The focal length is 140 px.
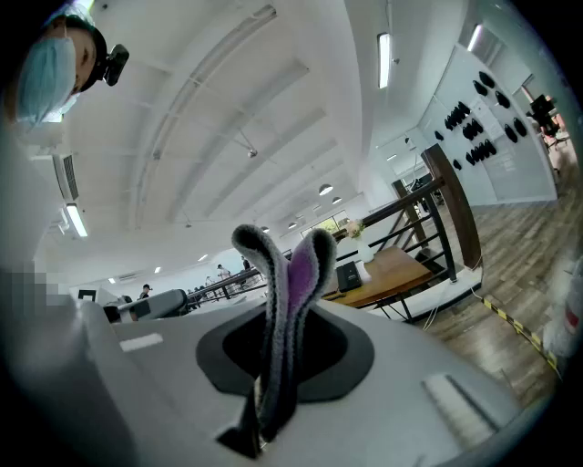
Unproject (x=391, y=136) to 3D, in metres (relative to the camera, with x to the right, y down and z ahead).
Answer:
(3.125, -2.907, 3.158)

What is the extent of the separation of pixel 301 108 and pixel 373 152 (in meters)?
2.503

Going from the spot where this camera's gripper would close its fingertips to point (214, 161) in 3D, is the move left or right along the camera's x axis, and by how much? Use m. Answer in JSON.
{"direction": "left", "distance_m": 2.081}

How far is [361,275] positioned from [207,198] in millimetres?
5581

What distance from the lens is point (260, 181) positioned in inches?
208.48

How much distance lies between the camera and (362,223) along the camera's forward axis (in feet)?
3.563

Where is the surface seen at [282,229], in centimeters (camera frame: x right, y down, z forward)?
(-33.8, -13.2, 790.0)

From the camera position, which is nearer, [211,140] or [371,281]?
[371,281]

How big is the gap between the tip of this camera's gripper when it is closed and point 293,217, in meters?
7.762

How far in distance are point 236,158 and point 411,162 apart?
17.990 ft

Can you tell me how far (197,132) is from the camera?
249.4 cm

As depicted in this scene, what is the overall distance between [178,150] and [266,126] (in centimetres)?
235.8

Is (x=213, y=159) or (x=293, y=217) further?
(x=293, y=217)

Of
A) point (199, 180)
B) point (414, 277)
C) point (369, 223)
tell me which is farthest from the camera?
point (199, 180)

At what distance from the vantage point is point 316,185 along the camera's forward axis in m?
6.680

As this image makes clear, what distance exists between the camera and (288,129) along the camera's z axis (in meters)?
3.641

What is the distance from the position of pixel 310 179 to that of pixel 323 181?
0.775m

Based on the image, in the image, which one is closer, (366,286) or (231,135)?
(366,286)

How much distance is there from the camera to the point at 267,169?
483.5cm

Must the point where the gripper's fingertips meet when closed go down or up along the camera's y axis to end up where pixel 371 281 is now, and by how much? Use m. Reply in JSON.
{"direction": "down", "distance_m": 0.274}

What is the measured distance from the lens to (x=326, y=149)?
16.007 feet

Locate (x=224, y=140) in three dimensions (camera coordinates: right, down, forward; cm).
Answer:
(-165.8, -237.1, 301.8)

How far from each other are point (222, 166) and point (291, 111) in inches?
102.47

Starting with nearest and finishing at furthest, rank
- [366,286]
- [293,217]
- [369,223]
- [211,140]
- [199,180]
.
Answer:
[366,286] → [369,223] → [211,140] → [199,180] → [293,217]

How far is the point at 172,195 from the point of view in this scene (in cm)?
374.3

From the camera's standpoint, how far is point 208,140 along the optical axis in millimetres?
2858

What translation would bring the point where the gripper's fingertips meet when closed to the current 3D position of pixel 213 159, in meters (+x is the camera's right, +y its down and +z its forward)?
(-2.065, -2.056, 3.197)
